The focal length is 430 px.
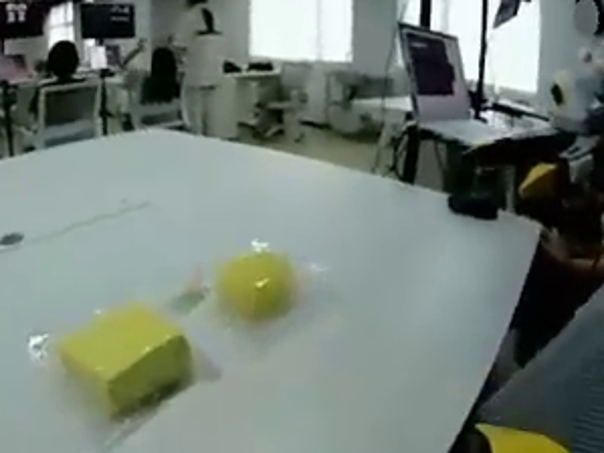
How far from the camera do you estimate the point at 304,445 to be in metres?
0.274

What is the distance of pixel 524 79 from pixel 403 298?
14.146 ft

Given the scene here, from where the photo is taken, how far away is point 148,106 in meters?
3.077

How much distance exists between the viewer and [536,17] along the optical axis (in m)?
3.575

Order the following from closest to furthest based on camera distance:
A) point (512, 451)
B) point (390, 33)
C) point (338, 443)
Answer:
point (512, 451)
point (338, 443)
point (390, 33)

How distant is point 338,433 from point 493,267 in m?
0.372

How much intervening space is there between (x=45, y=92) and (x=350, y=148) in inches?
124.08

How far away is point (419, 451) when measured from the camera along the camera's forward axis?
0.274 metres

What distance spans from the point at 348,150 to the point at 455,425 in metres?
4.271

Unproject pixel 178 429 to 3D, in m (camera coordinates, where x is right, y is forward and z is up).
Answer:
(-0.084, 0.274, -0.147)

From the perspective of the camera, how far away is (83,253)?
0.501 meters

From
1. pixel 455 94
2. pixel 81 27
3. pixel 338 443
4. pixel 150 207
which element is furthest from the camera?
pixel 81 27

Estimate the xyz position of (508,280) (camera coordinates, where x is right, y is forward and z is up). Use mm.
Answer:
(279, 523, -68)

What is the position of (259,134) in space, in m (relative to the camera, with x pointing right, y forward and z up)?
(-0.467, 4.798, 1.049)

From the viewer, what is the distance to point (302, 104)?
15.278 feet

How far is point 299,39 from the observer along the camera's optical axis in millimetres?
5226

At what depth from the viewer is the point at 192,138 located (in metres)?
1.157

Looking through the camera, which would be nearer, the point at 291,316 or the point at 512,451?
the point at 512,451

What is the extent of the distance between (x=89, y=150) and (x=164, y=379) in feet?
2.922

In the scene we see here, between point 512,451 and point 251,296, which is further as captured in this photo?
point 251,296

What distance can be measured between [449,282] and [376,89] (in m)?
4.713

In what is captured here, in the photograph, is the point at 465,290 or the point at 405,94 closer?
the point at 465,290

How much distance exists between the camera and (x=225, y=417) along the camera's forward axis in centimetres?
29.1
